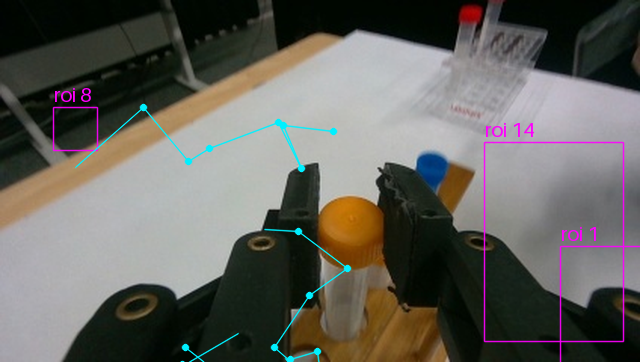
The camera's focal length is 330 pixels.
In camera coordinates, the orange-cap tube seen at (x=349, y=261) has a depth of 87 mm.
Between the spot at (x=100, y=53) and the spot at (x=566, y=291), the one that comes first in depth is the spot at (x=566, y=291).
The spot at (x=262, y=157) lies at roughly 375 mm from the camera.
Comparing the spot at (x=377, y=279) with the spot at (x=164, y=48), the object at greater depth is the spot at (x=164, y=48).
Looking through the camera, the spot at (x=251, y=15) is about 2488 mm away.
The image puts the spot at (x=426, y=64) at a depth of 537 mm.
